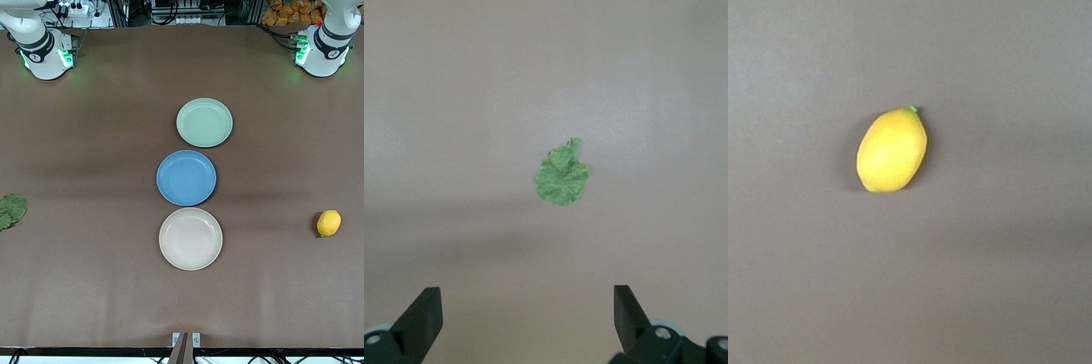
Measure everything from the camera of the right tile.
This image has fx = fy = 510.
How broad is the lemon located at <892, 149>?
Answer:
6.7 centimeters.
